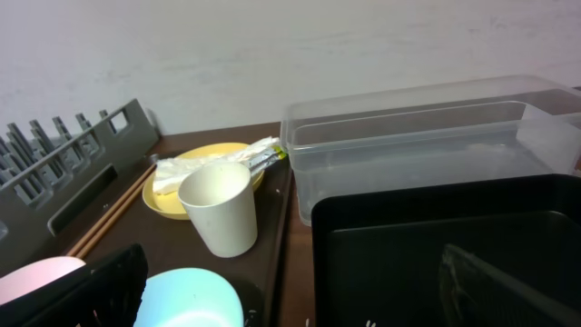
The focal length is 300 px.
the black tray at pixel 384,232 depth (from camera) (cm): 32
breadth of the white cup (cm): 6
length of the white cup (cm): 10
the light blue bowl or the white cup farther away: white cup
